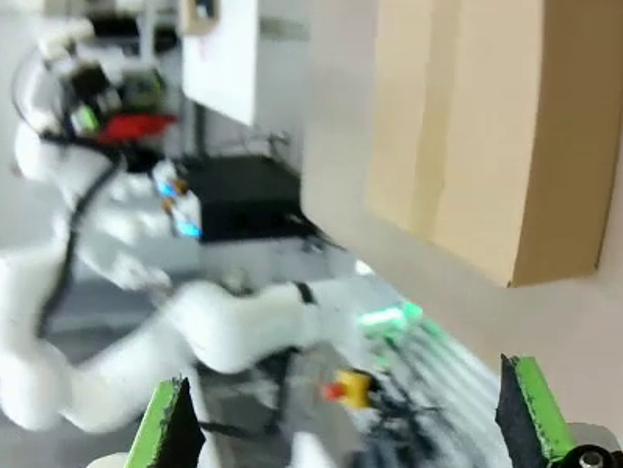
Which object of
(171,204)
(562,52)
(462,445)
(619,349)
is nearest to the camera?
(562,52)

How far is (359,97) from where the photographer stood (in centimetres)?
84.8

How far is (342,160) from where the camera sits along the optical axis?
0.929m

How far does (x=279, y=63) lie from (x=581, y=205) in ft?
4.302

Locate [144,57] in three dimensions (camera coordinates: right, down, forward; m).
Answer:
(-1.698, -1.805, 5.440)

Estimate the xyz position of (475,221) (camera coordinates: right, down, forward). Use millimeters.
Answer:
(133, -11, 451)

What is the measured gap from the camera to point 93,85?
0.730m

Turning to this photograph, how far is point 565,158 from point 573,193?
1.25 inches

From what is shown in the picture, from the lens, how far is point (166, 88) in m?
5.604

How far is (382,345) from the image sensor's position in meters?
1.004

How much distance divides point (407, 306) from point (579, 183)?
0.609m

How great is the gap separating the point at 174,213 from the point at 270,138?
964mm

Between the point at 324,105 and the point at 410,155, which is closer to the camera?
the point at 410,155

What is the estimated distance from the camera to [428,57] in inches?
19.56

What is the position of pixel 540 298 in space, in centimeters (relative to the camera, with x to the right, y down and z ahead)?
(22.3, 6.2, 52.1)

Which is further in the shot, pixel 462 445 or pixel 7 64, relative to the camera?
pixel 7 64

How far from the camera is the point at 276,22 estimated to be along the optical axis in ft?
5.006

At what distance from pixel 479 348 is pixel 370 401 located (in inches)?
21.74

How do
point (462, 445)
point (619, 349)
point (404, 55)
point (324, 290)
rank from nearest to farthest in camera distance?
point (619, 349) → point (404, 55) → point (462, 445) → point (324, 290)

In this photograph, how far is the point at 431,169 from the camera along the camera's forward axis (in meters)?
0.507

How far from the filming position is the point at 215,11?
1840 mm

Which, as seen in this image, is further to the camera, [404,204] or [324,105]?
[324,105]

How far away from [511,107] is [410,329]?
0.649 meters
